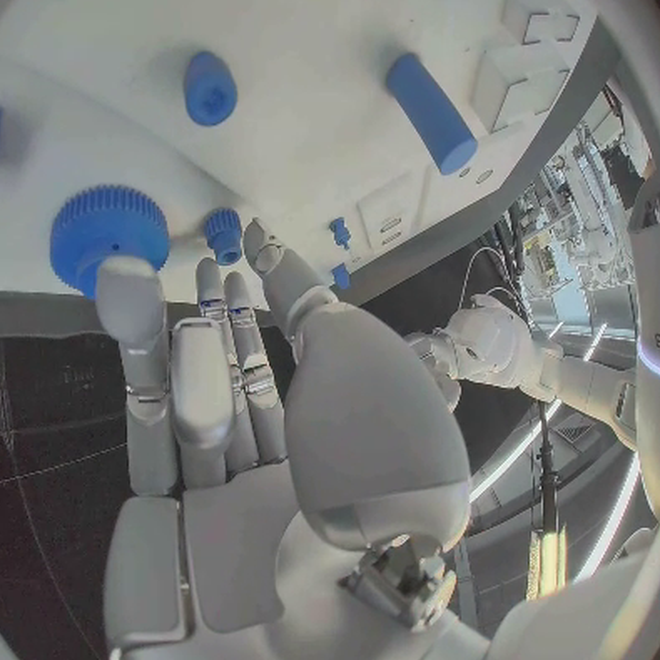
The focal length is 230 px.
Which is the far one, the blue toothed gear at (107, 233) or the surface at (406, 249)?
The more distant is the surface at (406, 249).
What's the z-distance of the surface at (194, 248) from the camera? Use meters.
I'd say 0.124 m.
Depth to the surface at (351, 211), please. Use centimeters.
Around 17.9 cm.
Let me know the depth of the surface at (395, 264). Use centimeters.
45.0 cm.
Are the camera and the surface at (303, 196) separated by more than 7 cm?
Yes
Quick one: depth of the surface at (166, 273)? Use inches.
I'd say 5.1 in.
